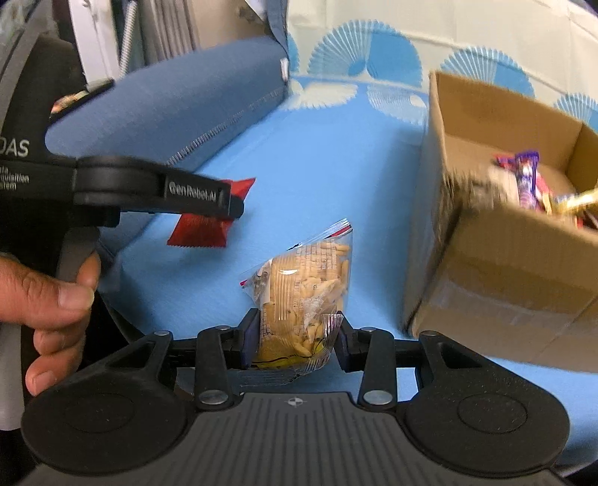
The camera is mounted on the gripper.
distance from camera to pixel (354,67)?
Pixel (354,67) is at a depth of 54.0 centimetres.
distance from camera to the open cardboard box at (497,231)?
The open cardboard box at (497,231) is at a depth of 9.9 centimetres.
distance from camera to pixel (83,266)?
Pixel (83,266) is at a depth of 12.4 centimetres.
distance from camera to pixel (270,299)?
Pixel (270,299) is at a depth of 12.9 centimetres.
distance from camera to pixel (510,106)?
Pixel (510,106) is at a depth of 27.3 centimetres.
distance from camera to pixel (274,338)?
Pixel (274,338) is at a depth of 11.7 centimetres.
